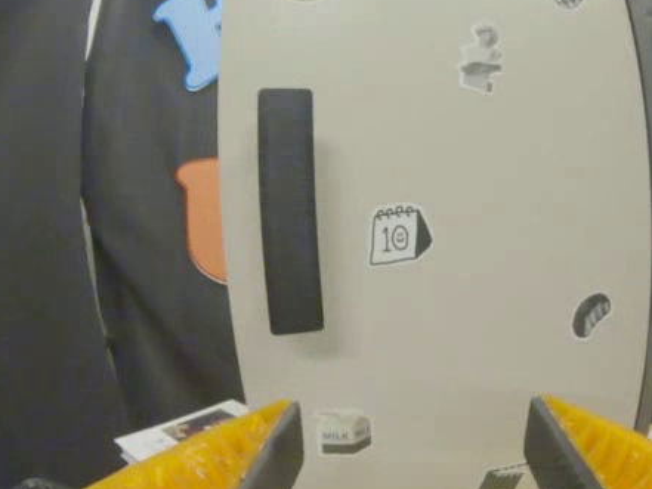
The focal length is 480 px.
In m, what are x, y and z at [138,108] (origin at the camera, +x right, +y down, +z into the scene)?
(-0.467, -0.364, 1.049)

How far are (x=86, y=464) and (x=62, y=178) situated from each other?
812 mm

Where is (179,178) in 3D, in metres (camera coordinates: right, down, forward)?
(-0.329, -0.163, 1.016)

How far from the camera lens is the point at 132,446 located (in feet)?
2.176

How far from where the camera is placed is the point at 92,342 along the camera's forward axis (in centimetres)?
105.6

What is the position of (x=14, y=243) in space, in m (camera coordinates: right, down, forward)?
(-0.714, 0.009, 0.905)

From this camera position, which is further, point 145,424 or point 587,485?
point 145,424

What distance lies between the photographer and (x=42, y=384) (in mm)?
923

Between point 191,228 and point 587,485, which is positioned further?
point 191,228

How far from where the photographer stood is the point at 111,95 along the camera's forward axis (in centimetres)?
105.5

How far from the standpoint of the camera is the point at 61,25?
0.959m

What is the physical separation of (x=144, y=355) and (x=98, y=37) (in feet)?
3.097

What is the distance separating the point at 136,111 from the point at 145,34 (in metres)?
0.246

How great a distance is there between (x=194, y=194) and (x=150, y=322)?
36.7cm

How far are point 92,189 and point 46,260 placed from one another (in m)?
0.232

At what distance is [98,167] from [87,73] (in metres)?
0.300

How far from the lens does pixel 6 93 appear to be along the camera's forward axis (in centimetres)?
86.6

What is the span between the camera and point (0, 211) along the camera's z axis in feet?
2.882

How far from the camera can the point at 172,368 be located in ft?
3.517

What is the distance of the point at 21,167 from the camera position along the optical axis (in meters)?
0.920
